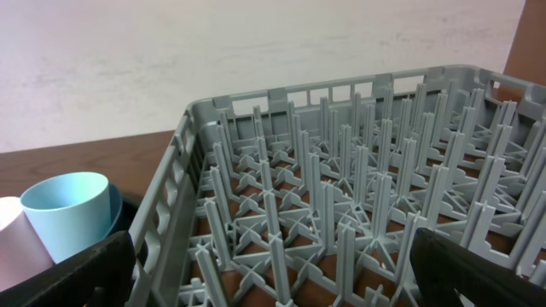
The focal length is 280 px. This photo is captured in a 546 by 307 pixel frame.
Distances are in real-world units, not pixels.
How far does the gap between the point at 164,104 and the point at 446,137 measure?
539 mm

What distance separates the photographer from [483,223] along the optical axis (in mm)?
248

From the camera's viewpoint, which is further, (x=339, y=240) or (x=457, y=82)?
(x=457, y=82)

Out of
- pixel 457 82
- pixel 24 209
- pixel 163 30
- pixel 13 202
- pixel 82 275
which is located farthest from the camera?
pixel 163 30

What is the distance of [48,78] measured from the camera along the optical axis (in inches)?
21.51

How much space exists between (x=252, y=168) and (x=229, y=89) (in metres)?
0.225

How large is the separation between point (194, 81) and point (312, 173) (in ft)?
1.201

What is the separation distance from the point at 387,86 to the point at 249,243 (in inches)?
13.67

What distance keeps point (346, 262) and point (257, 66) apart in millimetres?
440

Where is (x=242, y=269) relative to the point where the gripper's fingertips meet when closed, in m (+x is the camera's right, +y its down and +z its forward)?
(-0.027, 0.080, 0.175)

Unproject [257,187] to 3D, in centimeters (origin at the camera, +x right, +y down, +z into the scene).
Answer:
(-1.9, 5.0, 39.5)

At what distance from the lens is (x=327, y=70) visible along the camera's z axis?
57.7 centimetres

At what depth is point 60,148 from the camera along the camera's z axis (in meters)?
0.602

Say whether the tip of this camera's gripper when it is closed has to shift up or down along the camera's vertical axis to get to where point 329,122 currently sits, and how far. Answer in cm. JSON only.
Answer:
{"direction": "up", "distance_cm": 8.4}

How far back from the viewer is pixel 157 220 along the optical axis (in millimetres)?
289

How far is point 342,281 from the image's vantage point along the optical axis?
230mm

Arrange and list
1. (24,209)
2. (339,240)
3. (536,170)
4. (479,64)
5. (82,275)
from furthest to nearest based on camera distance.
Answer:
(479,64), (536,170), (24,209), (339,240), (82,275)

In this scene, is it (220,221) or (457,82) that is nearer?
(220,221)

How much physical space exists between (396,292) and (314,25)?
0.473 meters

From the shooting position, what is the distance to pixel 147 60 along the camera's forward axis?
1.782 feet

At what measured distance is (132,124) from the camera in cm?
60.6

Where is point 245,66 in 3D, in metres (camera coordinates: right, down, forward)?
(-0.051, -0.175, 0.560)

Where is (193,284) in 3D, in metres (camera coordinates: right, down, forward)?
(-0.073, 0.124, 0.258)

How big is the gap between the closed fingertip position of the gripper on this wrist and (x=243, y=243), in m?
0.217

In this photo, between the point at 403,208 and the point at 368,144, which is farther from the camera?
the point at 368,144

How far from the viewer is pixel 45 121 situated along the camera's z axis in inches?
23.19

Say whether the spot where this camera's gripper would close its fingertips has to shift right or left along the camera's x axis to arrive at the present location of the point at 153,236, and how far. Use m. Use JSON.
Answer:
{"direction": "left", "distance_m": 0.101}
